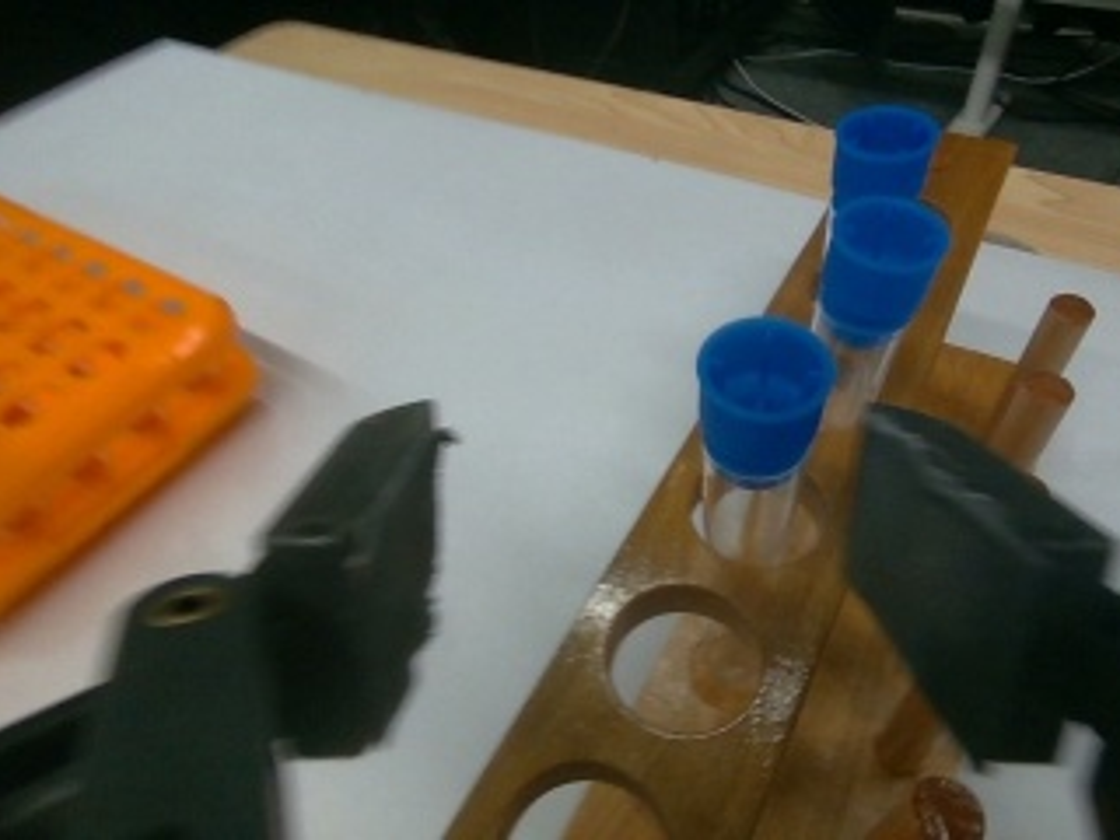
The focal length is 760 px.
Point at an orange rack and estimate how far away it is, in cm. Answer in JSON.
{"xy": [43, 369], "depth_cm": 22.8}
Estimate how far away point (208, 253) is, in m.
0.352
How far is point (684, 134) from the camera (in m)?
0.420
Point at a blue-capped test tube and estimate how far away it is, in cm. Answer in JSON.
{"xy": [764, 365], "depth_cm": 9.4}
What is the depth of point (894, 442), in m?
0.085
